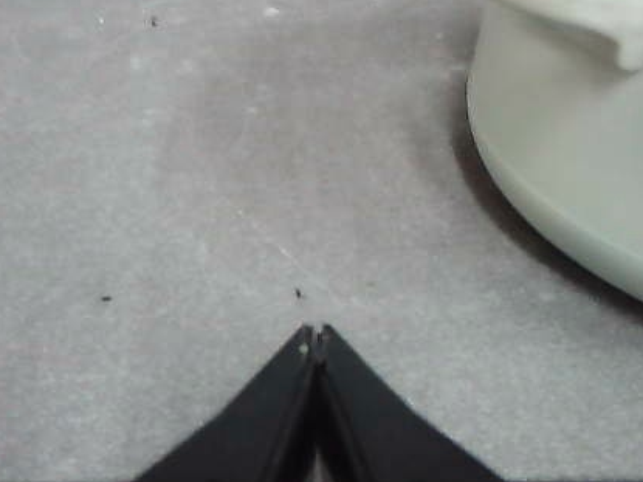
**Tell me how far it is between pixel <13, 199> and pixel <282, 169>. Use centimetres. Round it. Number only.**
12

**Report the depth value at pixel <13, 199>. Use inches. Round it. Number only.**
12

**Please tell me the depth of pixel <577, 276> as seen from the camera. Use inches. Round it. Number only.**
11

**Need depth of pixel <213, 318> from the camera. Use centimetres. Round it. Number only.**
26

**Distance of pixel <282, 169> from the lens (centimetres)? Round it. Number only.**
33

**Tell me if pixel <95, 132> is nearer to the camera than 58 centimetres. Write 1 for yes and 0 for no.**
1

